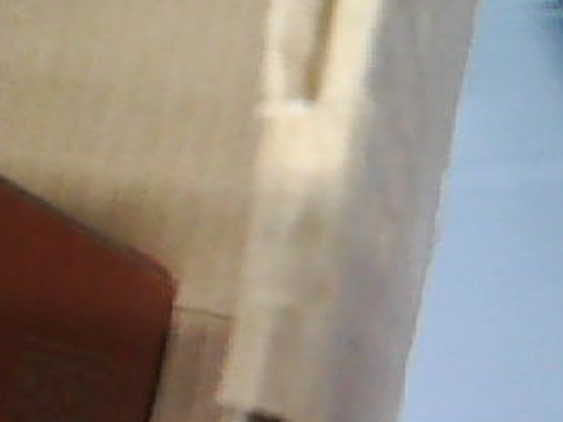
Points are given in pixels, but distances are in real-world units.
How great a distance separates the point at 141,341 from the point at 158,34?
0.299 ft

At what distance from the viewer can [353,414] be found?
0.118m

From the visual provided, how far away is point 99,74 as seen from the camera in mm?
295

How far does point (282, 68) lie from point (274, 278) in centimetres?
1.9

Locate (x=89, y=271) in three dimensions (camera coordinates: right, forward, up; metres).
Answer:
(-0.039, 0.209, -0.012)

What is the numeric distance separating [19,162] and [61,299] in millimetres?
103

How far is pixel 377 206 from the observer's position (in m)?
0.110

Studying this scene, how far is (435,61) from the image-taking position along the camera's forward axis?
152 millimetres

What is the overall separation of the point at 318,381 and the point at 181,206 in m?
0.200

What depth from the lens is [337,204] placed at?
0.086 meters

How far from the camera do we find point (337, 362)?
3.82 inches

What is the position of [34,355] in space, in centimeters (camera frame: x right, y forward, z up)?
(-4.7, 19.4, -2.7)

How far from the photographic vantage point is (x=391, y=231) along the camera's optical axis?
0.128 metres

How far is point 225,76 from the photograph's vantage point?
29.1 centimetres

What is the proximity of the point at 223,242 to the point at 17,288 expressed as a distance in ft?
0.346

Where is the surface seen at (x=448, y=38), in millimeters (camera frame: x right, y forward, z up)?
(27, 169, 28)

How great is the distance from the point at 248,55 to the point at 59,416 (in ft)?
0.415

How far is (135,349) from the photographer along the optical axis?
25.0 cm
